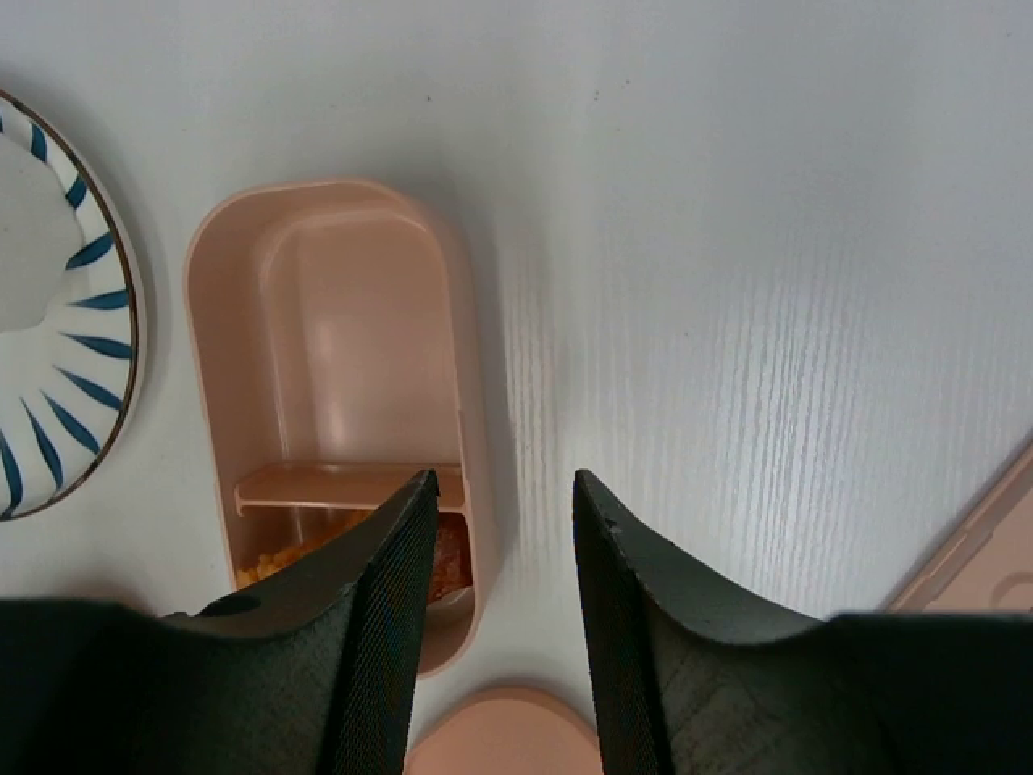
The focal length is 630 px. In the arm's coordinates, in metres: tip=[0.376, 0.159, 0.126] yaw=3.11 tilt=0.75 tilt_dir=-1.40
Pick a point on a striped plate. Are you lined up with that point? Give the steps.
Striped plate: at (70, 367)
Going straight down, the gripper lands at: (553, 407)
Gap right in the picture ≈ -0.220 m
Gap up in the picture ≈ 0.012 m
Picture right, in the arm's axes = (cos(yaw), sin(yaw)) = (cos(3.11), sin(3.11)) = (-1.000, 0.032)
Picture up, in the arm's axes = (-sin(yaw), cos(yaw)) = (-0.032, -1.000)
Move = gap right × picture right + gap up × picture up = -0.220 × (-1.000, 0.032) + 0.012 × (-0.032, -1.000) = (0.220, -0.019) m
New position = tip + move = (0.376, 0.159) + (0.220, -0.019) = (0.596, 0.140) m
Distance to move = √(0.220² + (-0.019)²) = 0.221 m
Lined up (within 0.02 m)? 0.221 ≥ 0.02, so no
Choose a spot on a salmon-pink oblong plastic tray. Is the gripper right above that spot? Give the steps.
Salmon-pink oblong plastic tray: at (331, 289)
Going straight down, the gripper lands at: (553, 407)
Gap right in the picture ≈ -0.092 m
Gap up in the picture ≈ 0.046 m
Picture right, in the arm's axes = (cos(yaw), sin(yaw)) = (cos(3.11), sin(3.11)) = (-1.000, 0.032)
Picture up, in the arm's axes = (-sin(yaw), cos(yaw)) = (-0.032, -1.000)
Move = gap right × picture right + gap up × picture up = -0.092 × (-1.000, 0.032) + 0.046 × (-0.032, -1.000) = (0.091, -0.049) m
New position = tip + move = (0.376, 0.159) + (0.091, -0.049) = (0.467, 0.110) m
Distance to move = √(0.091² + (-0.049)²) = 0.103 m
Lined up (within 0.02 m)? 0.103 ≥ 0.02, so no
